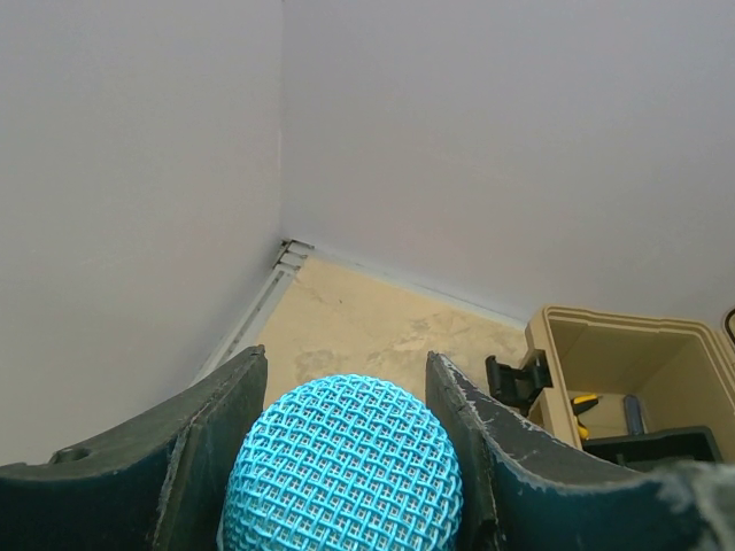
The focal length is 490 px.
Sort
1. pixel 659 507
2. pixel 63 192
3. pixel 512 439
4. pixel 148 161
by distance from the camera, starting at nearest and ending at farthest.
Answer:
pixel 659 507
pixel 512 439
pixel 63 192
pixel 148 161

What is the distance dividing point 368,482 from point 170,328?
589 mm

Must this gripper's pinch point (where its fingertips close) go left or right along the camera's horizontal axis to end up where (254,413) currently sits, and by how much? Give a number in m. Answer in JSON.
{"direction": "left", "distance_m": 0.022}

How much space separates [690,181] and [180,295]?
63.2cm

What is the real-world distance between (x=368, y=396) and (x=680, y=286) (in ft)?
2.358

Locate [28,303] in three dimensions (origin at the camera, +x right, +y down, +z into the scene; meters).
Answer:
(-0.274, 0.023, 0.397)

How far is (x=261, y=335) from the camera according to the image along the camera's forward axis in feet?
2.410

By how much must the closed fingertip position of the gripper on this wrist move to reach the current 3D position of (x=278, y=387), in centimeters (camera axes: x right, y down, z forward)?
(-11.7, 12.9, 53.2)

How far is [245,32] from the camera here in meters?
0.552

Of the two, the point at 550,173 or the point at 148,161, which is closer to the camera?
the point at 148,161

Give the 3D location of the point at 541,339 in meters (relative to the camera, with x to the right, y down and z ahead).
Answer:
(0.202, 0.074, 0.570)

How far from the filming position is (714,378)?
0.577 meters

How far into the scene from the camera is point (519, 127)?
0.603 metres

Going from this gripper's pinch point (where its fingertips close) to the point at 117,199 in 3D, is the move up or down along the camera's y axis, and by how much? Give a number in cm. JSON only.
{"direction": "up", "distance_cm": 9.6}

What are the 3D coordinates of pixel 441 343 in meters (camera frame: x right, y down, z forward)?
(0.115, 0.106, 0.764)

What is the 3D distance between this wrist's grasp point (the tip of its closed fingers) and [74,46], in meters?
0.346

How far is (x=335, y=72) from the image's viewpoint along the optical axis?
63.7cm

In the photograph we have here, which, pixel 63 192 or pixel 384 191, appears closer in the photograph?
pixel 63 192

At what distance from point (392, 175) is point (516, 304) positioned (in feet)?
0.979

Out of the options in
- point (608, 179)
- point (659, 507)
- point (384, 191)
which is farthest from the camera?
point (384, 191)

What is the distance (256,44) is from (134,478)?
60.7 centimetres

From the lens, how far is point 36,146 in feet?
1.163

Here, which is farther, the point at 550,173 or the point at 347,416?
the point at 550,173

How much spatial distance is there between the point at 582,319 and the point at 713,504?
2.048 feet

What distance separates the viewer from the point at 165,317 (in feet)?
1.978

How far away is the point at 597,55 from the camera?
0.516 m

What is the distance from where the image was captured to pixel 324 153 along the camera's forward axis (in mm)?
735
